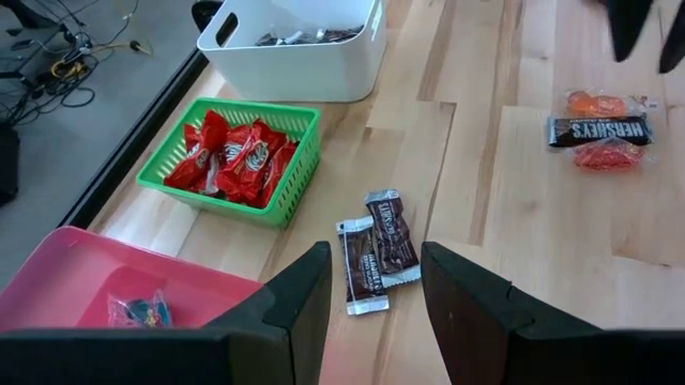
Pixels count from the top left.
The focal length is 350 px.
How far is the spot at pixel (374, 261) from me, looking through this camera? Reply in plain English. Looking through the camera, the spot at pixel (374, 261) is about 11 in away.
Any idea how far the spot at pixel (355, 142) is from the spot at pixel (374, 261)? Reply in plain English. The spot at pixel (374, 261) lies at a distance from the spot at pixel (355, 142) of about 5 in.
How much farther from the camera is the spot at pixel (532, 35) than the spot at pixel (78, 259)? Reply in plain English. The depth gap between the spot at pixel (78, 259) and the farther spot at pixel (532, 35) is 3 in.
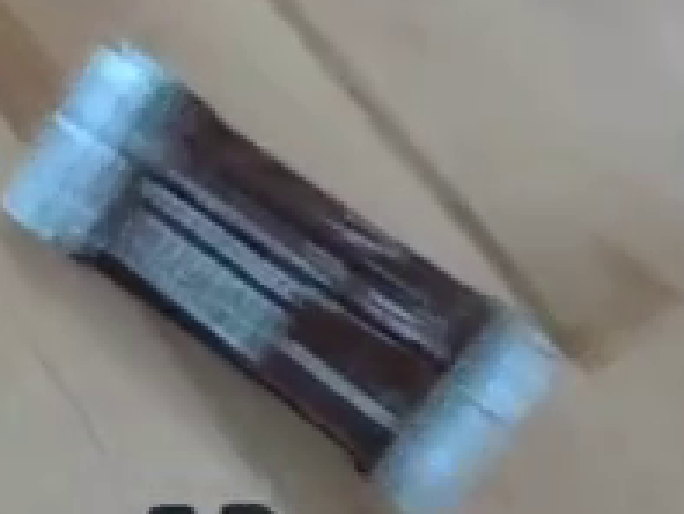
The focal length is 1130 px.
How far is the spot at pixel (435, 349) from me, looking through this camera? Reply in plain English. Looking through the camera, the spot at pixel (435, 349) is about 6 in away.
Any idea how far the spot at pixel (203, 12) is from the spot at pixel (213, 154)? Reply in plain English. The spot at pixel (213, 154) lies at a distance from the spot at pixel (203, 12) of about 1 in.
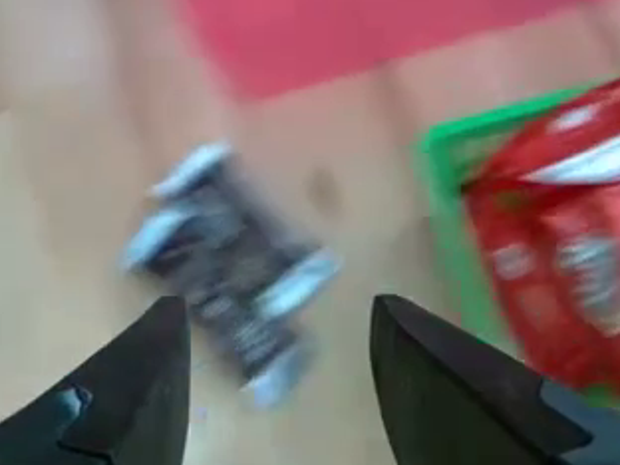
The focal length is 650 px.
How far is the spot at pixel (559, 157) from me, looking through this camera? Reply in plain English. Looking through the camera, the spot at pixel (559, 157) is about 9 in away.
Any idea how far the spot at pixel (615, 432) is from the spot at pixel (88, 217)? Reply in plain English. The spot at pixel (88, 217) lies at a distance from the spot at pixel (615, 432) of about 10 in.
